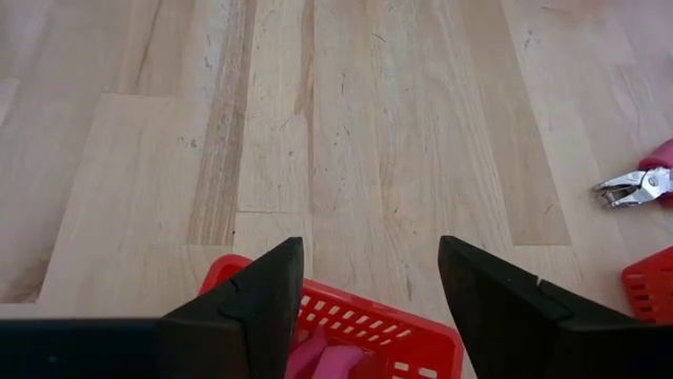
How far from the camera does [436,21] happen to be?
0.31 metres

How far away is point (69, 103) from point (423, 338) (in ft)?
0.81

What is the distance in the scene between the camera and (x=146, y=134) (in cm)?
21.6

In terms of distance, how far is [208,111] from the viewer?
0.755ft

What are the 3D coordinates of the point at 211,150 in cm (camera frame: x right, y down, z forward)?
(-8.1, -2.6, 22.0)

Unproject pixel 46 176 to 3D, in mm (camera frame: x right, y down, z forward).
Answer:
(-168, -8, 195)

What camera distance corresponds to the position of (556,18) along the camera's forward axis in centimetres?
34.1

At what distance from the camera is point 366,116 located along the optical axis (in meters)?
0.25

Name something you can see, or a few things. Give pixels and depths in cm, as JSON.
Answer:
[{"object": "pink handle", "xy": [328, 362], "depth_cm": 14.3}]

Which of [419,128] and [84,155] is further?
[419,128]

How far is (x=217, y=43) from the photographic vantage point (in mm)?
253

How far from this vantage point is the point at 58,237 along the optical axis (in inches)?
7.24

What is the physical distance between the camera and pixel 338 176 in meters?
0.23

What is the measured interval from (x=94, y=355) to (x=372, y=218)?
19.2 centimetres

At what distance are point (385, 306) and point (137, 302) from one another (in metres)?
0.13

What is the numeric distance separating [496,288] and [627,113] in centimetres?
33.7

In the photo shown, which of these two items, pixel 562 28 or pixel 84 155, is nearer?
pixel 84 155

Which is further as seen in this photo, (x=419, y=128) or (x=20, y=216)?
(x=419, y=128)
